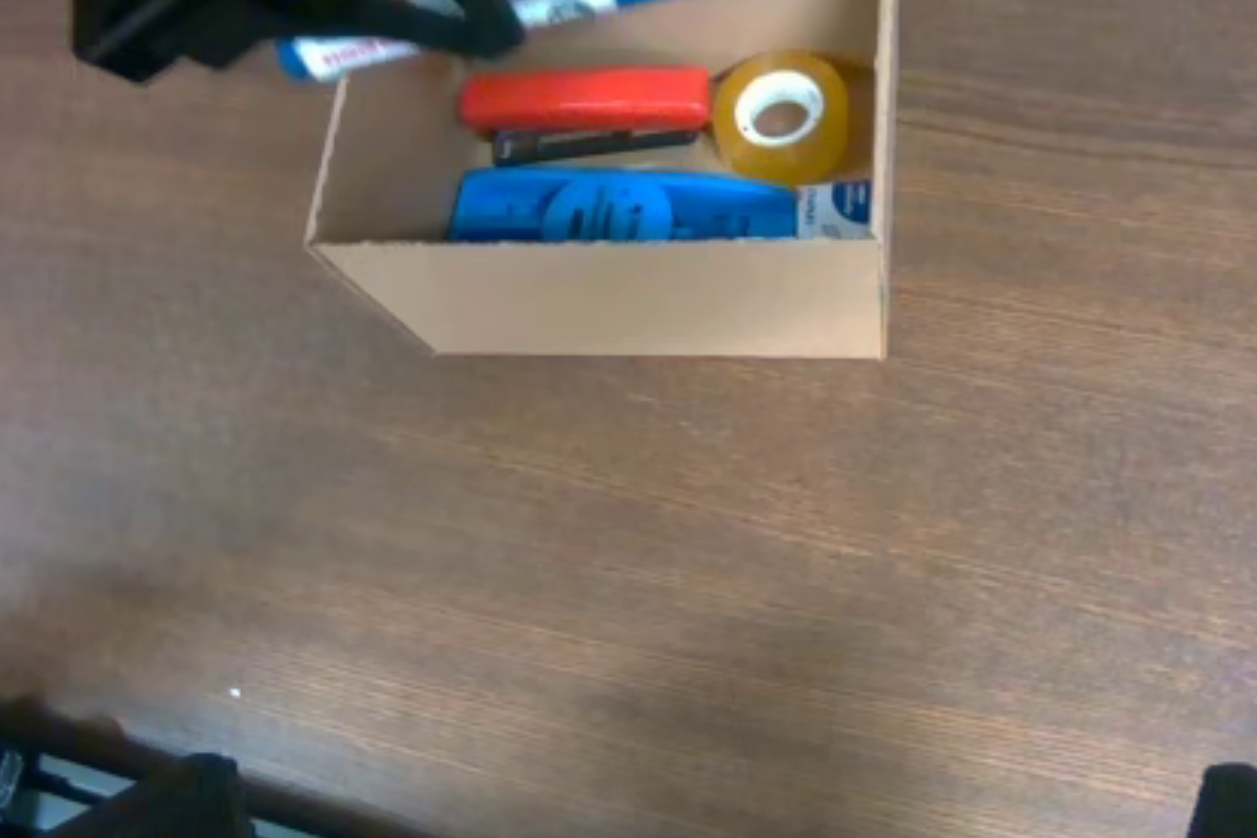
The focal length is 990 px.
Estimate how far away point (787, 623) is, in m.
0.369
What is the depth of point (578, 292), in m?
0.344
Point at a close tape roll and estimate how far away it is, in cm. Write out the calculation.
Pixel: (775, 153)
Edge pixels: (715, 118), (848, 118)
Apparent span = 848 − 715 = 133 px
True span ≈ 5.5 cm
Depth = focal length × true span / apparent span = 990 × 5.5 / 133 = 40.9 cm
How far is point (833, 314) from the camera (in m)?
0.347
